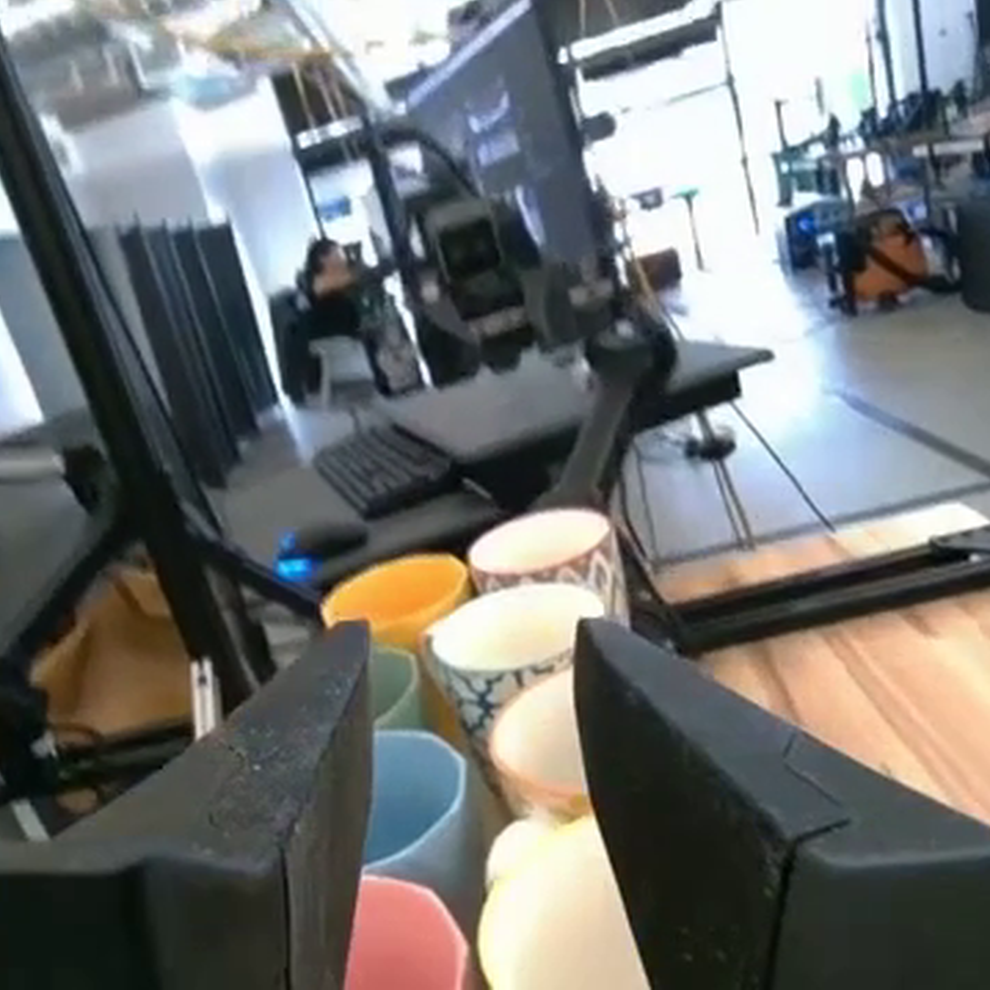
If we only count the gripper's forward direction, how far is the mugs seen at <519, 646> from the fingertips? 9.9 in.
Need the left-right offset of the mugs seen at <519, 646> wrt the fingertips. Right: 1.7 in.
